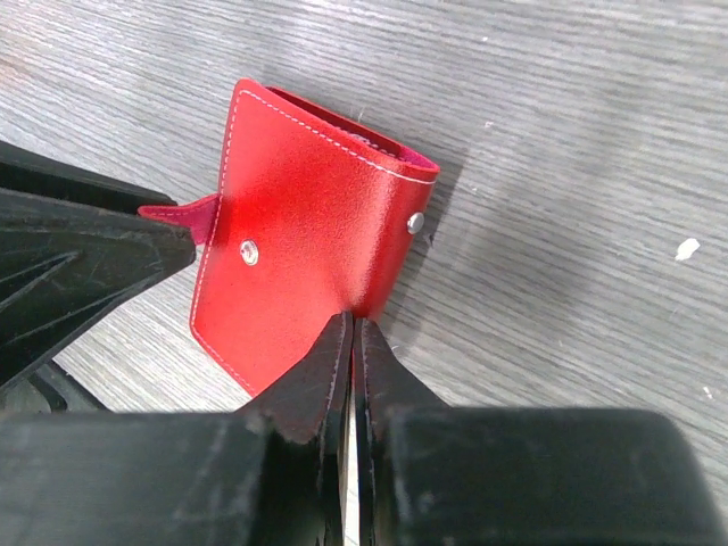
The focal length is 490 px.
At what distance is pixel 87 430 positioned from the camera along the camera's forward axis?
33mm

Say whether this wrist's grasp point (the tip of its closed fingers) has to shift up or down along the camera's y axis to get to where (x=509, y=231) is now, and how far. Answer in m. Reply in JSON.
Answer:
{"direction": "up", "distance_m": 0.030}

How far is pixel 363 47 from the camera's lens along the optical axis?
158mm

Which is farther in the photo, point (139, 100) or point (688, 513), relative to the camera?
point (139, 100)

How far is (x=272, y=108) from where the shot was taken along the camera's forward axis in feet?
0.495

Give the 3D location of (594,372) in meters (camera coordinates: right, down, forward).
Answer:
(0.065, 0.028, 0.140)

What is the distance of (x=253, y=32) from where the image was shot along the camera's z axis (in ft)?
0.590

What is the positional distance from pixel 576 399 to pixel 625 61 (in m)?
0.092

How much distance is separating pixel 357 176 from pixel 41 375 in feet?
0.904

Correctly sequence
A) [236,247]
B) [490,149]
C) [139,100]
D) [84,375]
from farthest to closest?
[84,375] > [139,100] > [236,247] > [490,149]

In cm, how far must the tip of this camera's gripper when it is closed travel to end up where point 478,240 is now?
4.7

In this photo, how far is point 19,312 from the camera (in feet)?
0.443

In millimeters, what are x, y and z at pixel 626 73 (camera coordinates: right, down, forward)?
(66, -50, 123)

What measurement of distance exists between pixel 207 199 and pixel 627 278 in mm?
136

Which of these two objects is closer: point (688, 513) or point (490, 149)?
point (688, 513)

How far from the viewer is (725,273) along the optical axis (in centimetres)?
12.0

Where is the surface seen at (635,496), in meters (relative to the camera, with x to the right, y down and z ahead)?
(0.017, 0.014, 0.030)

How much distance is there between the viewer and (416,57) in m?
0.150

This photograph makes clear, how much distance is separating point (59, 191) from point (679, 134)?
16.7cm

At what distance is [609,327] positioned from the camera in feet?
0.445

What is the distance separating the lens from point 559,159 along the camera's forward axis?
0.135 metres

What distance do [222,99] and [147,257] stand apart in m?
0.076

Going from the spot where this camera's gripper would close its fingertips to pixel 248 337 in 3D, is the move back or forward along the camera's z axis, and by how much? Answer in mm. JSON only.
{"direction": "forward", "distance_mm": 31}

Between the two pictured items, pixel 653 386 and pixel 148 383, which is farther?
pixel 148 383

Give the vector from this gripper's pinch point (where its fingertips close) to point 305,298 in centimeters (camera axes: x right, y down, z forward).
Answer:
(-1.5, -0.9, 0.8)

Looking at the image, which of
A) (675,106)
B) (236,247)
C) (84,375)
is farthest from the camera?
(84,375)

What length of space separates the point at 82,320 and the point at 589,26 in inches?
6.45
